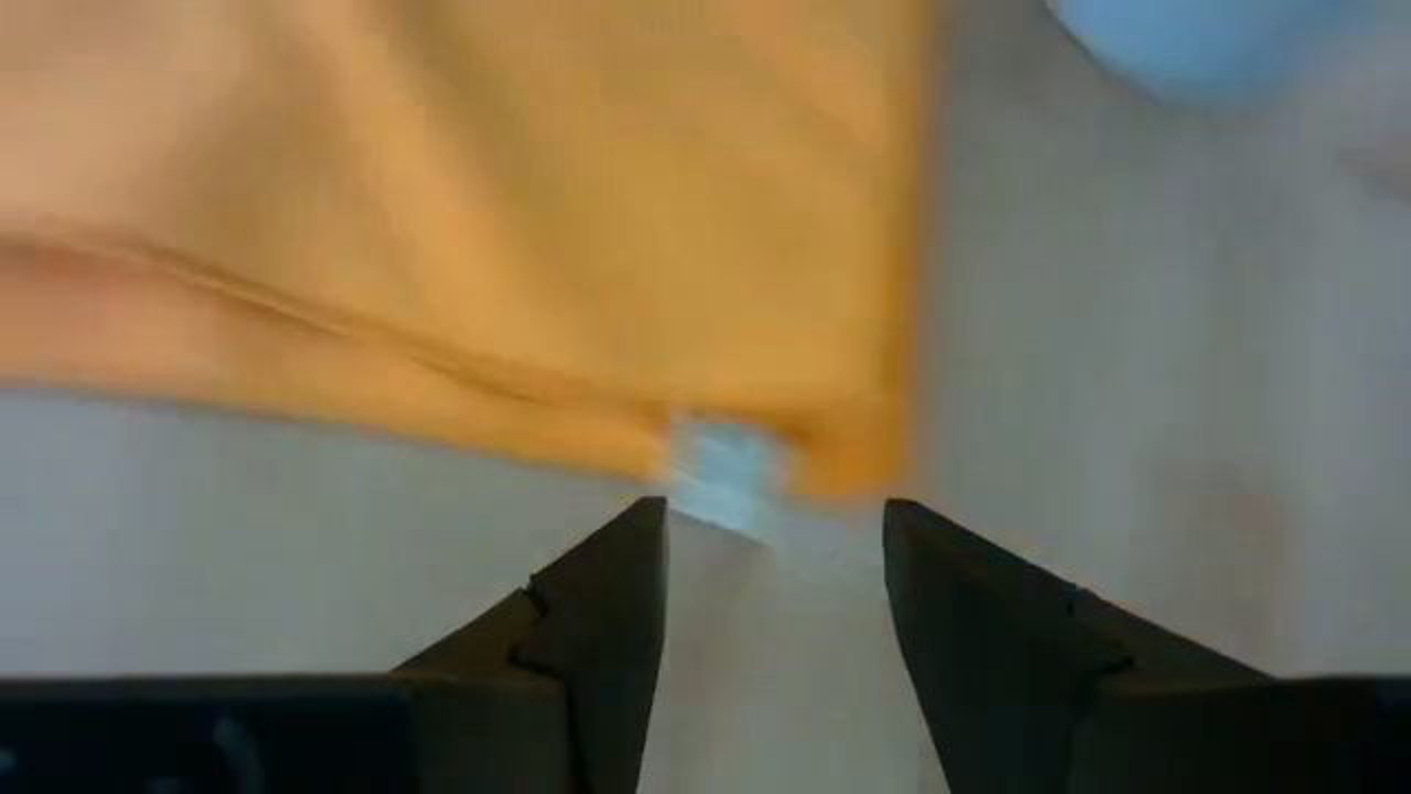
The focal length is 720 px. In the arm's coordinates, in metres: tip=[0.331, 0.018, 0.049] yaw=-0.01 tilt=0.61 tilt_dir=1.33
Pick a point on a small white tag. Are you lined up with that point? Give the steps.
Small white tag: at (724, 468)
Where the gripper would land if lowered vertically: (727, 541)
Gap right in the image ≈ -0.001 m
Gap up in the image ≈ 0.015 m
Image right, in the arm's axes = (cos(yaw), sin(yaw)) = (cos(-0.01), sin(-0.01)) = (1.000, -0.010)
Image up, in the arm's axes = (-sin(yaw), cos(yaw)) = (0.010, 1.000)
Move = gap right · image right + gap up · image up = -0.001 · (1.000, -0.010) + 0.015 · (0.010, 1.000) = (-0.001, 0.015) m
Goal = tip + move = (0.331, 0.018) + (-0.001, 0.015) = (0.330, 0.033) m
Length of the move = √((-0.001)² + 0.015²) = 0.015 m
Lined up (within 0.02 m)? 0.015 < 0.02, so yes
